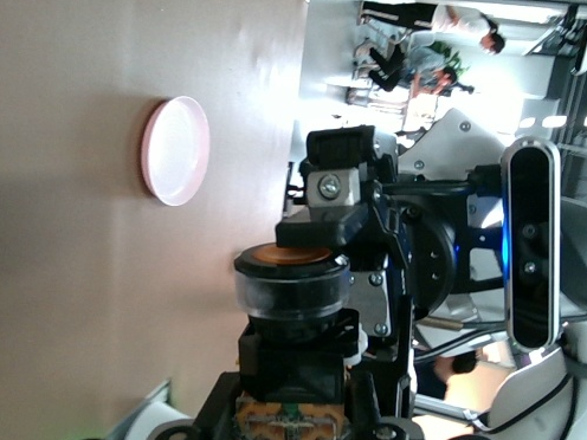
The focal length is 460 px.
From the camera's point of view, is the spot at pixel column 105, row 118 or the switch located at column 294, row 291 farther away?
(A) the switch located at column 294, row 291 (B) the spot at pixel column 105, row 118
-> (B)
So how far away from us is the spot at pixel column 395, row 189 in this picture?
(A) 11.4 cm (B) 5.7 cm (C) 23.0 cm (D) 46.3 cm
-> (C)
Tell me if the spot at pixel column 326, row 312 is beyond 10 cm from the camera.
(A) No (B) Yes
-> (B)
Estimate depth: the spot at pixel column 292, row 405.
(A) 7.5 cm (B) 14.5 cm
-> (B)
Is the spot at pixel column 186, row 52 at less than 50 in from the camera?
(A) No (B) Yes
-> (B)
